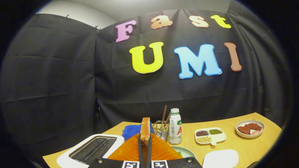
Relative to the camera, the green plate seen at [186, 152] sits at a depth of 0.28 m.
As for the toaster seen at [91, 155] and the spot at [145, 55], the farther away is the spot at [145, 55].
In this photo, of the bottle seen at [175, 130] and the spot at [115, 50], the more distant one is the spot at [115, 50].
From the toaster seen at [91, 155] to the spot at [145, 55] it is 0.87 m.
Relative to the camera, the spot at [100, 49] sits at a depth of 1.04 m.
